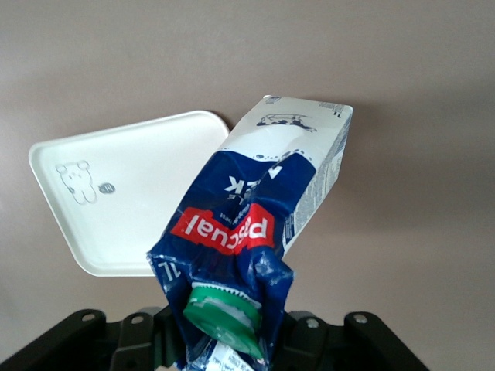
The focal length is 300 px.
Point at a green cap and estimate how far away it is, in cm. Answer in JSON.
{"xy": [224, 308], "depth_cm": 9.6}
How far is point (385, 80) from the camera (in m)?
0.285
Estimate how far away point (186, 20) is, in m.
0.310
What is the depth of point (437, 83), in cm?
27.5
